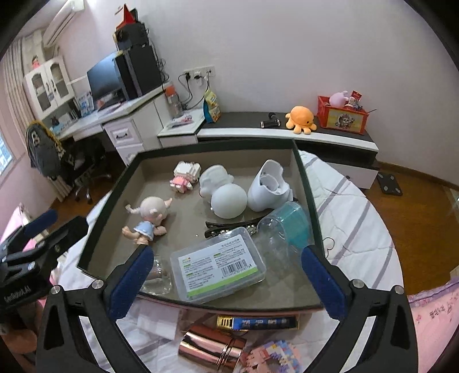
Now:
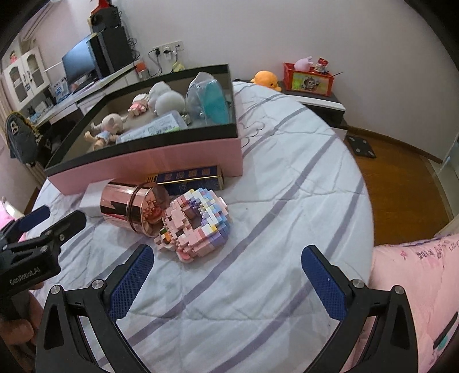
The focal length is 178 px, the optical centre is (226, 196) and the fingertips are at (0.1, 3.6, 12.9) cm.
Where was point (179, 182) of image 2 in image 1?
[258, 330]
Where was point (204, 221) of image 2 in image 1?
[284, 370]
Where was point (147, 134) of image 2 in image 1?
[216, 270]
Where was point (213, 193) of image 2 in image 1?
[292, 348]
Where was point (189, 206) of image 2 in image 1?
[271, 359]
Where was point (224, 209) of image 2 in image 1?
[301, 363]
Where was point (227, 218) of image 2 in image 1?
[301, 365]
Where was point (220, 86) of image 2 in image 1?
[303, 212]
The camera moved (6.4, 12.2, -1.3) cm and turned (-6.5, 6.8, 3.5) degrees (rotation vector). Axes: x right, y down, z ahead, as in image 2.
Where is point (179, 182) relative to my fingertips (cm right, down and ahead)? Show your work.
In image 1: (258, 330)
Lens distortion: too large to triangulate
Depth by eye ≈ 15.8 cm
Right of the camera = (x - centre x) * depth / focal length = (179 - 226) * 15.8 / 178 = -4.2 cm
Down from the camera = (y - centre y) * depth / focal length = (182 - 196) * 15.8 / 178 = -1.2 cm
Offset = (right, down, depth) - fingertips = (-4.2, -1.2, 15.8) - (0.1, 3.6, 12.9) = (-4.3, -4.8, 2.9) cm
Would closing now pinch that exact spot? no
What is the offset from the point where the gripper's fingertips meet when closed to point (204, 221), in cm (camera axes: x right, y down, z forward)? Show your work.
In image 1: (284, 370)
Lens distortion: too large to triangulate
Depth by eye ≈ 12.6 cm
Right of the camera = (x - centre x) * depth / focal length = (204 - 226) * 12.6 / 178 = -1.6 cm
Down from the camera = (y - centre y) * depth / focal length = (221 - 196) * 12.6 / 178 = 1.8 cm
Offset = (right, down, depth) - fingertips = (-1.6, 1.8, 12.6) - (0.1, 3.6, 12.9) = (-1.7, -1.8, -0.3) cm
Would closing now pinch that exact spot? no
